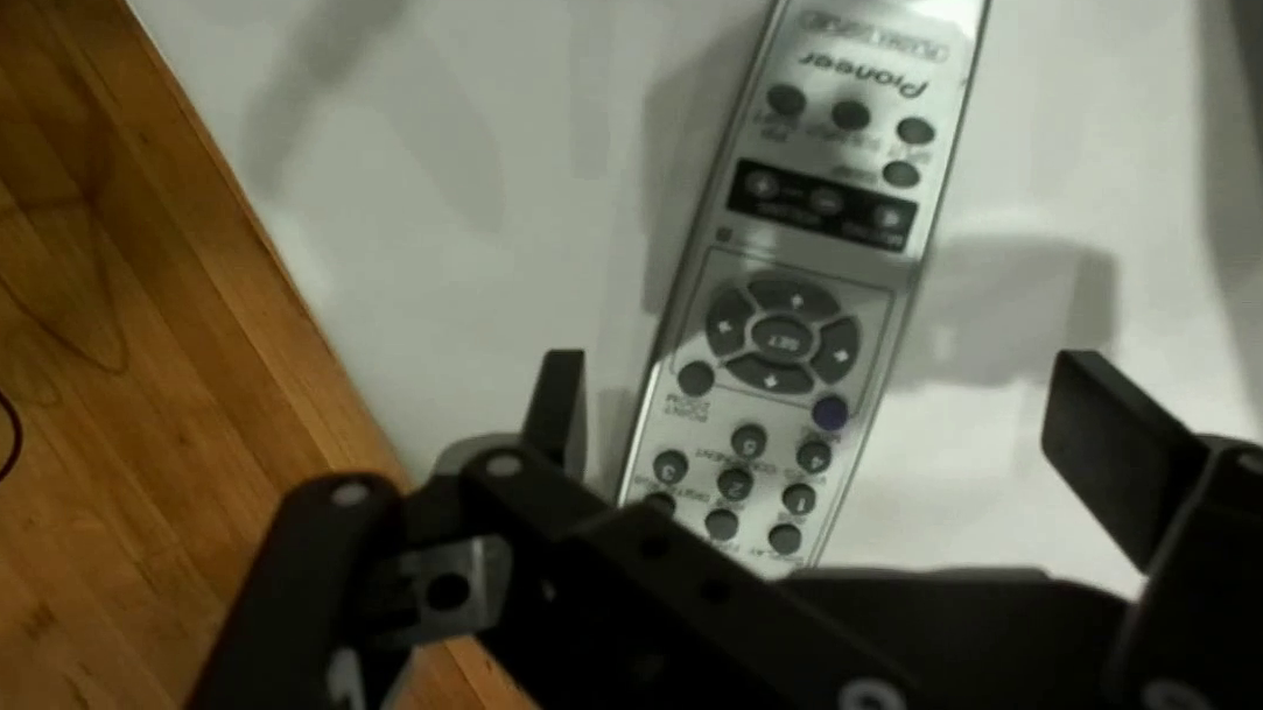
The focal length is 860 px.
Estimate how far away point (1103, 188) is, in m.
0.178
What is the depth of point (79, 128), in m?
0.743
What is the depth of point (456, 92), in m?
0.190
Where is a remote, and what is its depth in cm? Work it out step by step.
Location: (807, 220)
Opposite edges: (711, 176), (926, 243)
Apparent size = sqrt((926 - 711)**2 + (243 - 176)**2) = 225 px
Actual size ~ 4.7 cm
Distance from the camera = focal length * actual size / apparent size = 860 * 4.7 / 225 = 18.0 cm
